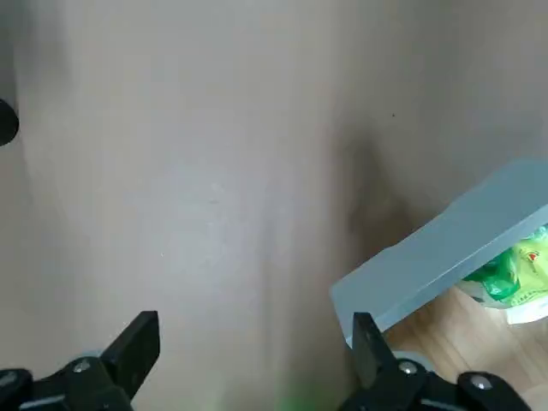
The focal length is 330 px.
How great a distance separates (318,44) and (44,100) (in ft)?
1.637

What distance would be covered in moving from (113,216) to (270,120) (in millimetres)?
347

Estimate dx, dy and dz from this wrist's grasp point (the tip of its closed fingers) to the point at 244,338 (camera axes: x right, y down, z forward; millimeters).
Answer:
(-55, 211, 518)

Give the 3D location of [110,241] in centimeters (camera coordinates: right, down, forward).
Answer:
(-32.1, 6.1, 64.1)

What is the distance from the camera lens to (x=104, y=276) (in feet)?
2.146

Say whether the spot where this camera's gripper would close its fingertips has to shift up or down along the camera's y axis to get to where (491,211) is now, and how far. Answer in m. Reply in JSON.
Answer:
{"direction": "up", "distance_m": 0.049}

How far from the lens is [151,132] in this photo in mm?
600

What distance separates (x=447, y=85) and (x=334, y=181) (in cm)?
25.6

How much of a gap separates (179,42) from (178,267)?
41.1 cm

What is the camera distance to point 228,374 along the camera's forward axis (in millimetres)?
690

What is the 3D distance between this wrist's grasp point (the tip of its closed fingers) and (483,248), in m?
0.279

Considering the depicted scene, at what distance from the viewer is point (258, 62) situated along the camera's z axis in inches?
22.65

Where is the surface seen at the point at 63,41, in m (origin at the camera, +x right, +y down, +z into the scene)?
(-0.369, -0.295, 0.575)

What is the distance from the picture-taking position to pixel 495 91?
0.577m

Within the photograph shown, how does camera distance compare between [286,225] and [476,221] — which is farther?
[286,225]

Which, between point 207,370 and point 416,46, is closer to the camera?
point 416,46

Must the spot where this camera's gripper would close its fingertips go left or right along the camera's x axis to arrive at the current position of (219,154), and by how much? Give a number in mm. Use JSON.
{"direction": "left", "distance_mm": 93}

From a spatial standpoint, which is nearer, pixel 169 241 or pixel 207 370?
pixel 169 241

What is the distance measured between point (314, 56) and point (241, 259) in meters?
0.389

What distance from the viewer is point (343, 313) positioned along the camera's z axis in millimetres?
400

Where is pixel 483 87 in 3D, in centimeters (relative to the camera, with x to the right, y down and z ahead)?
(36.4, -21.5, 57.7)

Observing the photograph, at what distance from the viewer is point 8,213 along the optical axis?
633mm

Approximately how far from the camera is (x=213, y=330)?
26.45 inches

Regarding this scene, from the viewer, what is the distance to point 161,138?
1.976 feet

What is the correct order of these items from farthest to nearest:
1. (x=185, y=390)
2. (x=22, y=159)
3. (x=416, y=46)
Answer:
1. (x=185, y=390)
2. (x=22, y=159)
3. (x=416, y=46)

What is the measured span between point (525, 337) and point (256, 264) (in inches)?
17.53

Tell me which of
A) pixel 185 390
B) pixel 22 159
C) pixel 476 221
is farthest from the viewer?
pixel 185 390
